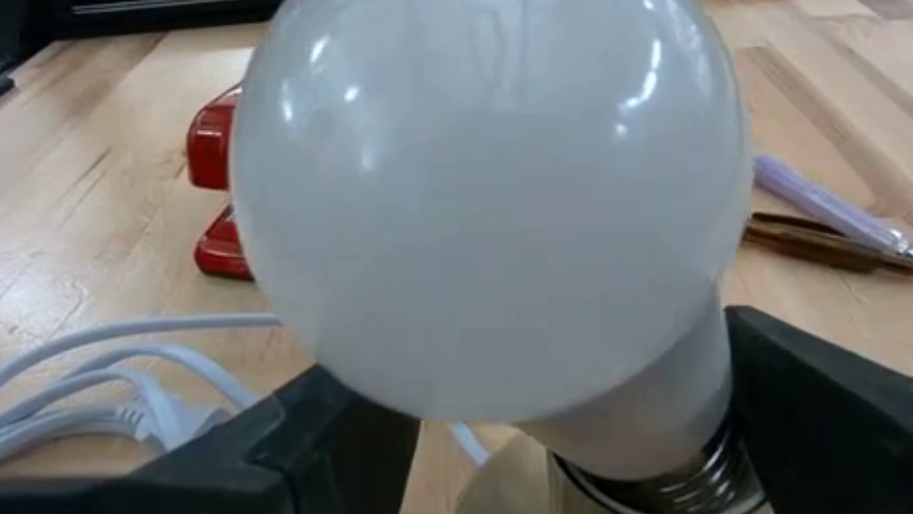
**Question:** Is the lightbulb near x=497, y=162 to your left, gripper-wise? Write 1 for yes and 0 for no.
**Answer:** 1

